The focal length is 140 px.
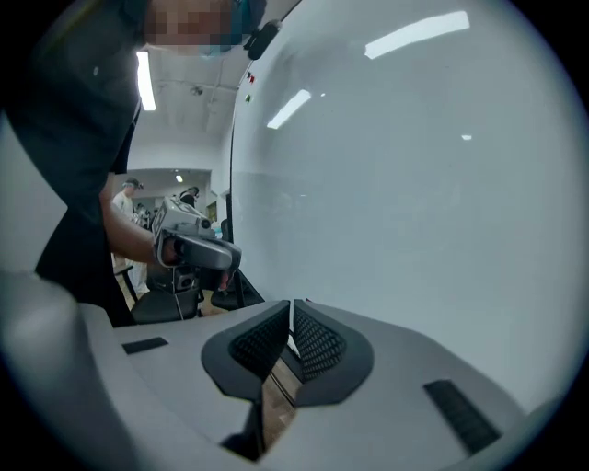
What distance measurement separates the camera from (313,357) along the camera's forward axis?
0.076m

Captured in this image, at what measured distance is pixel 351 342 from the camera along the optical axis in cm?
5.4

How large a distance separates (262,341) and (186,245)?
16.1 cm

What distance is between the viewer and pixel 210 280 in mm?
203

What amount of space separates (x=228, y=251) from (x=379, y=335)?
0.175 meters

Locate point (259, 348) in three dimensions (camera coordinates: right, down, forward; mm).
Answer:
(-23, 72, 73)

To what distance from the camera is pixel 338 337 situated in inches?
2.40

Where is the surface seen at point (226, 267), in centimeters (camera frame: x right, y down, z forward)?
(-8.7, 4.1, 16.4)

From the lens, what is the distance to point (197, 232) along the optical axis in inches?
8.30

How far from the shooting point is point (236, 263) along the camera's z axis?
17.6 centimetres

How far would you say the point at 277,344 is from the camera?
0.090m

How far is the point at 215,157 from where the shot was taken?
3102 millimetres

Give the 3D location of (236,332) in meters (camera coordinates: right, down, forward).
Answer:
(-0.032, 0.052, 0.062)

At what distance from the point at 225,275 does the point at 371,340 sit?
213 millimetres

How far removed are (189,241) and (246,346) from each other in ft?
0.521

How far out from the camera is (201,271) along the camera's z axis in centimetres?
19.6
